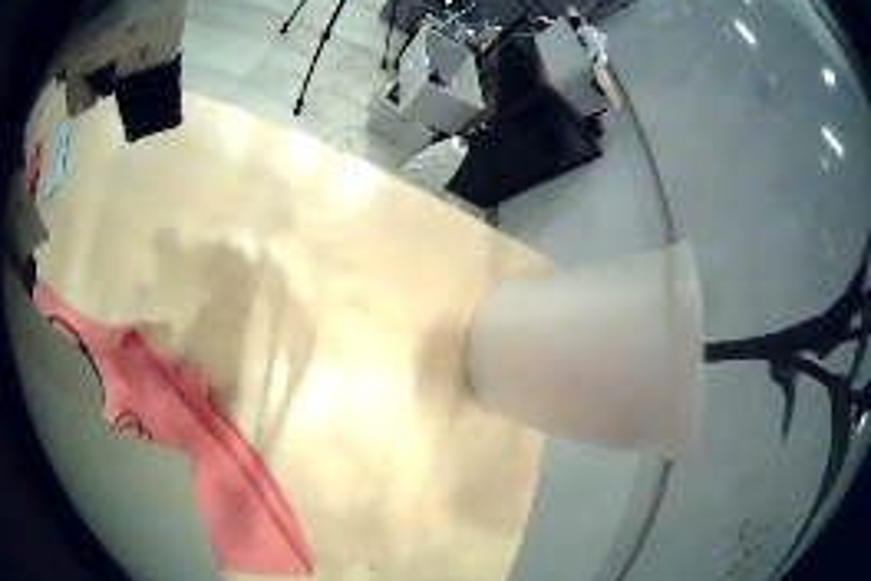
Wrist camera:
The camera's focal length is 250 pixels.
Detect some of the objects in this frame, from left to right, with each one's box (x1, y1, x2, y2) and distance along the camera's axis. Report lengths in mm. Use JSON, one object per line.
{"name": "white box", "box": [399, 26, 485, 132], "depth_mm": 1062}
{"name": "white plastic cup", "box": [468, 241, 703, 456], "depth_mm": 138}
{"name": "white box", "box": [534, 20, 610, 116], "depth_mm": 604}

